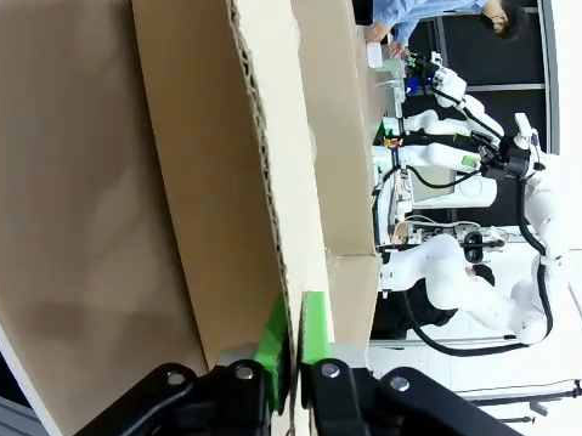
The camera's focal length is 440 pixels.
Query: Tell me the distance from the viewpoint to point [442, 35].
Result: Roughly 428.7 cm.
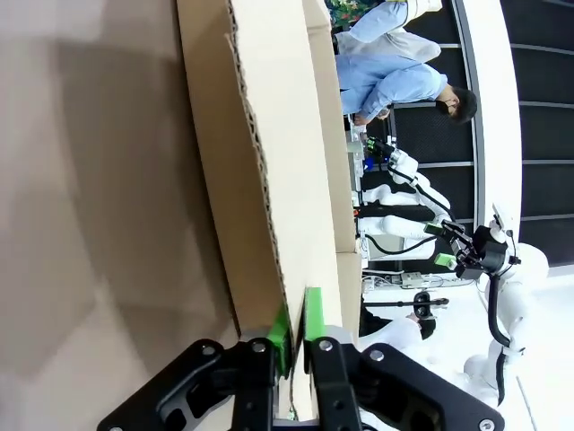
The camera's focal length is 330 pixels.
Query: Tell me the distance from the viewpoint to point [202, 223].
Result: Roughly 24.6 cm.
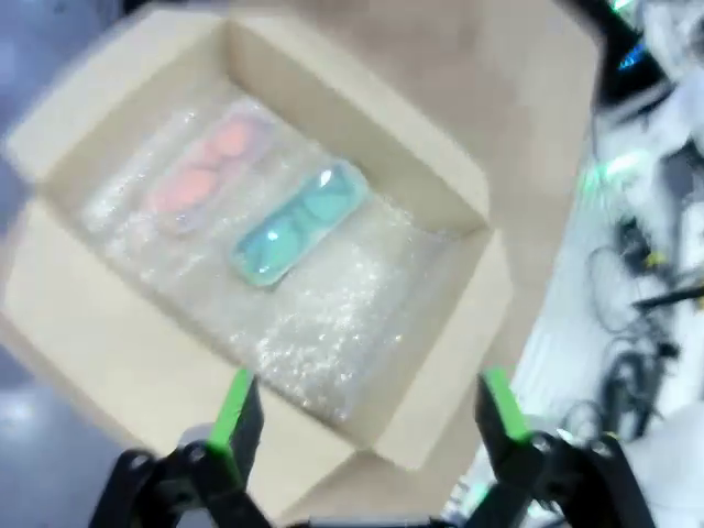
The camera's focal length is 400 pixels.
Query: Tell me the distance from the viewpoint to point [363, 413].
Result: Roughly 36.5 cm.
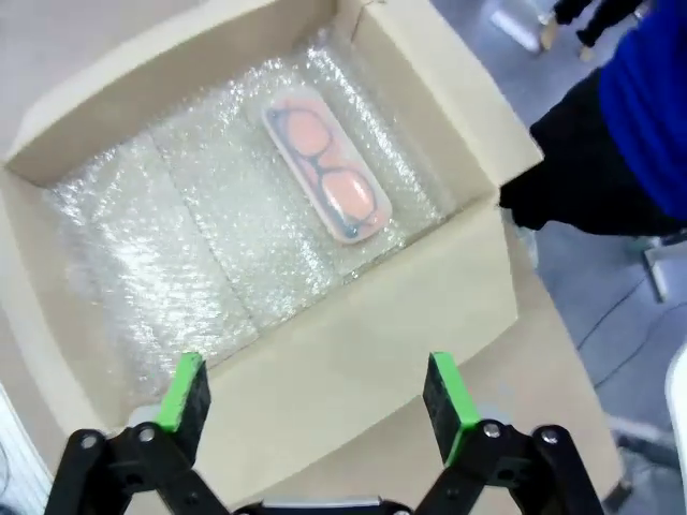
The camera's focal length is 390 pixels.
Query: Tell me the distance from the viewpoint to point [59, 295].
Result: Roughly 25.8 cm.
